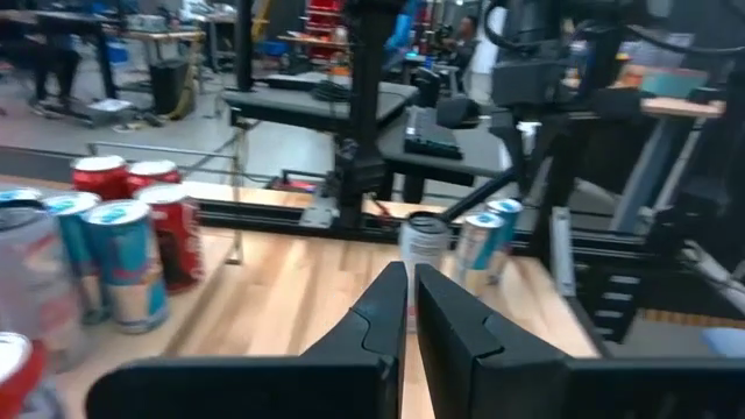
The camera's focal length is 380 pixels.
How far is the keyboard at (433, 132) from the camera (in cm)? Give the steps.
True size ~ 13.6 cm
Edge pixels: (405, 128), (453, 135)
Apparent size = sqrt((453 - 405)**2 + (135 - 128)**2) = 49 px
Distance = focal length * true size / apparent size = 380 * 13.6 / 49 = 105.5 cm
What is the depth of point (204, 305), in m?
0.51
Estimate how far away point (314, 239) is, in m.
0.69
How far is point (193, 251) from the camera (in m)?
0.45
